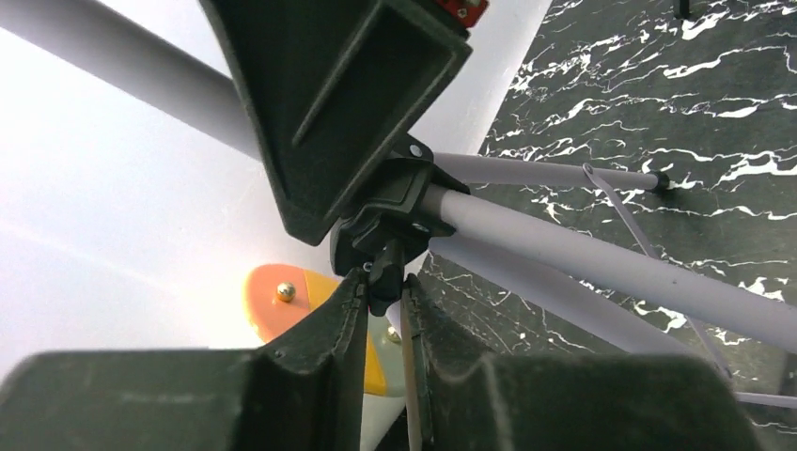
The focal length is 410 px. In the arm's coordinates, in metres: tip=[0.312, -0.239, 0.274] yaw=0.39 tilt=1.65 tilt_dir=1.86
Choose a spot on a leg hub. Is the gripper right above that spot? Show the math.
Leg hub: pixel (385, 211)
Where the gripper would land: (384, 277)
Error right in the picture ≈ 0.027 m
Error up in the picture ≈ -0.002 m
Picture right, in the arm's axes = (cos(yaw), sin(yaw)) = (cos(0.39), sin(0.39)) = (0.925, 0.380)
Picture up, in the arm's axes = (-sin(yaw), cos(yaw)) = (-0.380, 0.925)
Move = error right × picture right + error up × picture up = 0.027 × (0.925, 0.380) + (-0.002) × (-0.380, 0.925) = (0.026, 0.008) m
Goal = tip + move = (0.312, -0.239) + (0.026, 0.008) = (0.338, -0.231) m
Length of the move = √(0.026² + 0.008²) = 0.027 m
Lined up (within 0.02 m)? 0.027 ≥ 0.02, so no
